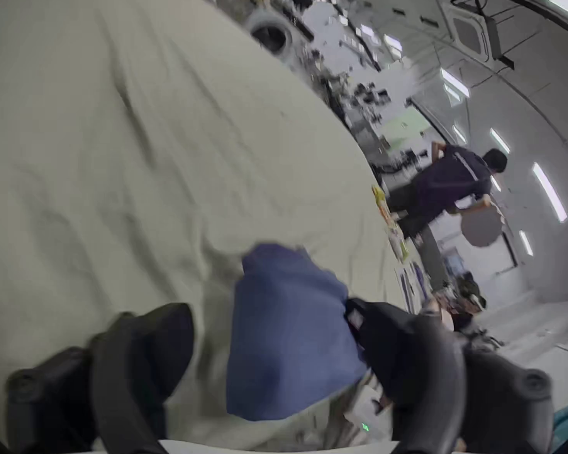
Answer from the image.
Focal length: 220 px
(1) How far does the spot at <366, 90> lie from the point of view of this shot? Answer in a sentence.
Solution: The estimated depth of the spot at <366, 90> from the camera is 4547 mm.
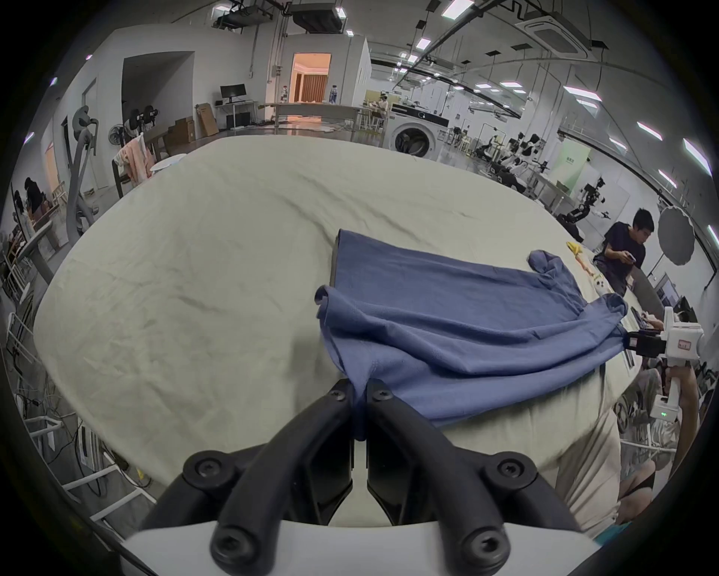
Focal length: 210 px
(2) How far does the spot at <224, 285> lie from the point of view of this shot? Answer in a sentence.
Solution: The estimated depth of the spot at <224, 285> from the camera is 221 mm.
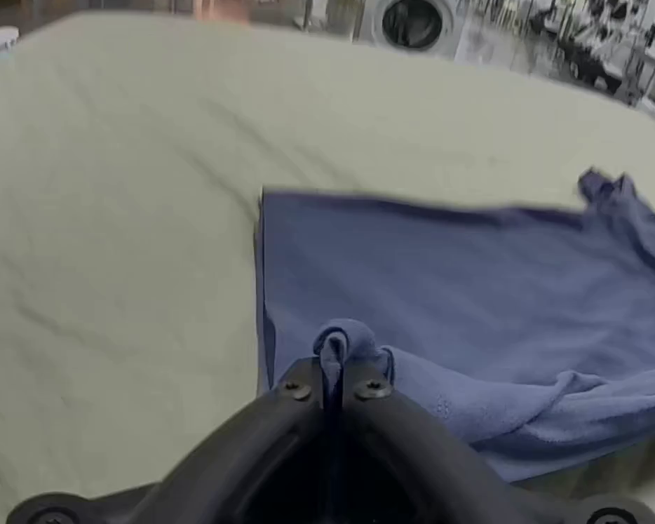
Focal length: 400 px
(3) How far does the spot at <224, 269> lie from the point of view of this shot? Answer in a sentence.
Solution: The estimated depth of the spot at <224, 269> from the camera is 316 mm.
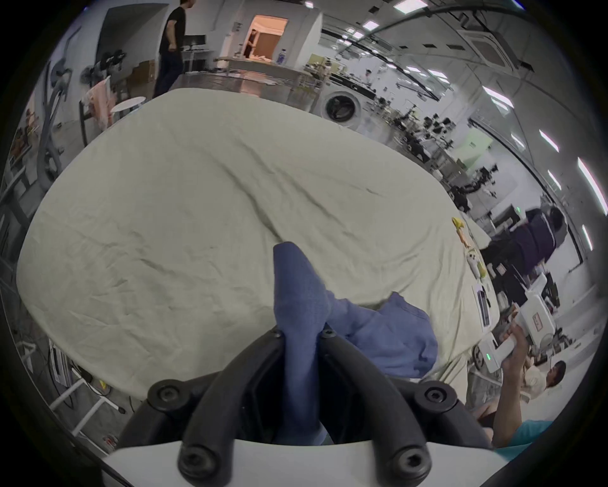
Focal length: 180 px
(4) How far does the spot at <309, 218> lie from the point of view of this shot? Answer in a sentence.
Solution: The estimated depth of the spot at <309, 218> from the camera is 365 mm.
